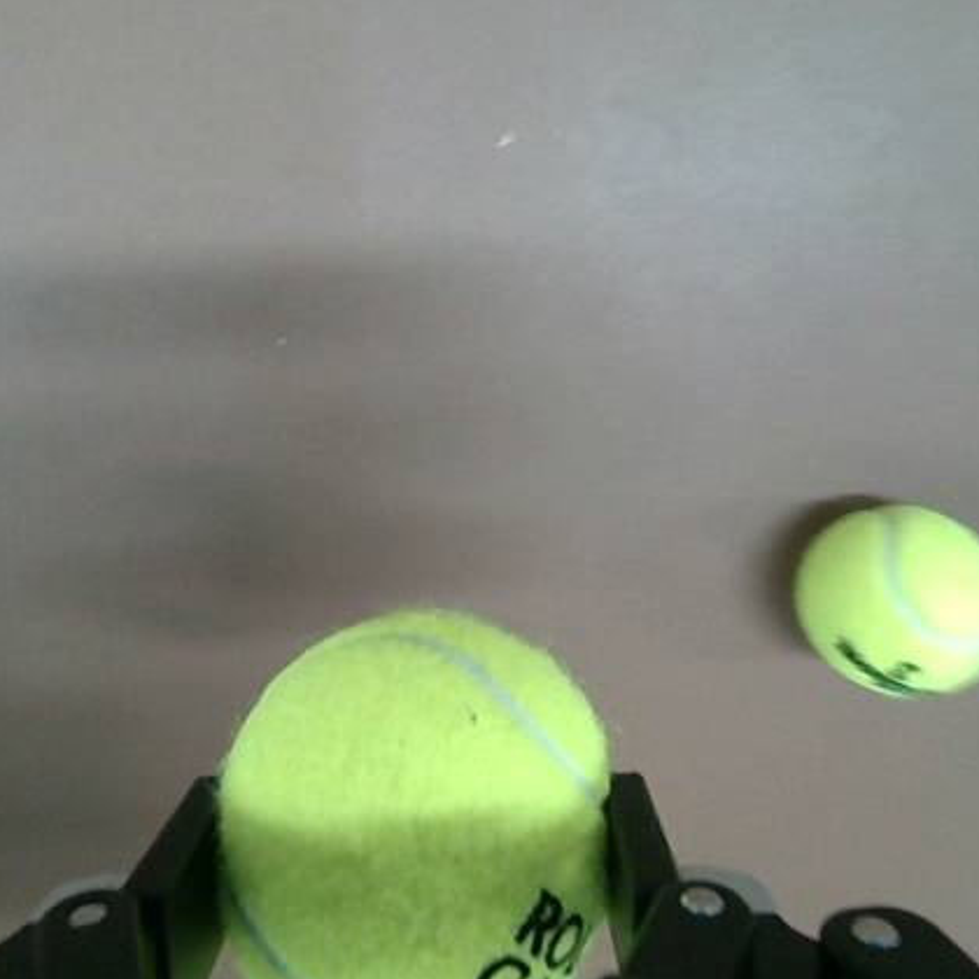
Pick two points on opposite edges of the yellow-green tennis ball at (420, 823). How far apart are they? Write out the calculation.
Actual size ~ 5.7 cm
Edges: (220, 823), (604, 823)
Apparent size = 604 - 220 = 384 px
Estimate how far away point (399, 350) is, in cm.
33.0
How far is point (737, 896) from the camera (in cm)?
11.3
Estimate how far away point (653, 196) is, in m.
0.32
